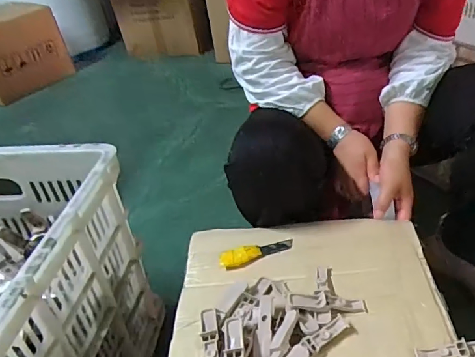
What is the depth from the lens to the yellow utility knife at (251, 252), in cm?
64.7
